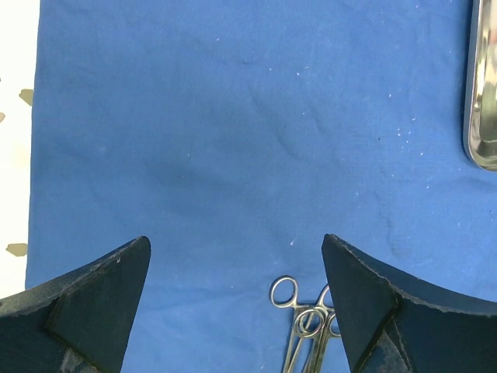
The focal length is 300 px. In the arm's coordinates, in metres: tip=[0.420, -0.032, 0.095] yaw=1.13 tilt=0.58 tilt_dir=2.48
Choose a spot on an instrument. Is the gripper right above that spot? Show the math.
Instrument: at (306, 314)
Spot straight below the gripper: (225, 194)
Offset right in the picture ~ 0.069 m
Offset up in the picture ~ -0.110 m
Picture right, in the arm's axes = (cos(yaw), sin(yaw)) = (cos(1.13), sin(1.13)) = (0.427, 0.904)
Picture up, in the arm's axes = (-sin(yaw), cos(yaw)) = (-0.904, 0.427)
Move = offset right * picture right + offset up * picture up = 0.069 * (0.427, 0.904) + (-0.110) * (-0.904, 0.427) = (0.129, 0.015) m
Target = tip + move = (0.420, -0.032) + (0.129, 0.015) = (0.549, -0.017) m
Distance to move = sqrt(0.129**2 + 0.015**2) = 0.130 m
Lined up (within 0.02 m)? 0.130 >= 0.02, so no
